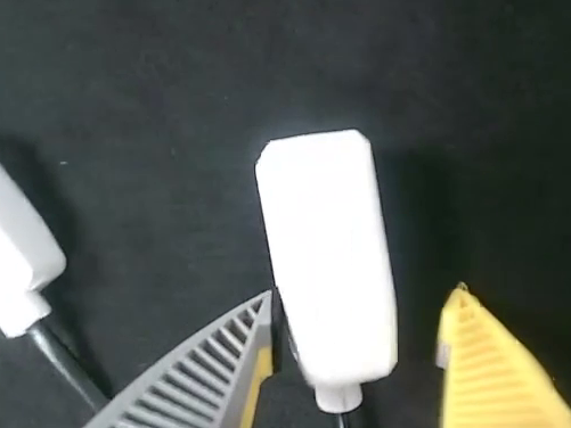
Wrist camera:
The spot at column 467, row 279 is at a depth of 121 mm.
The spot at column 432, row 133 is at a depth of 122 mm.
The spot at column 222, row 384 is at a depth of 96 mm.
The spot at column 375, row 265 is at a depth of 107 mm.
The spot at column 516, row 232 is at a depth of 119 mm.
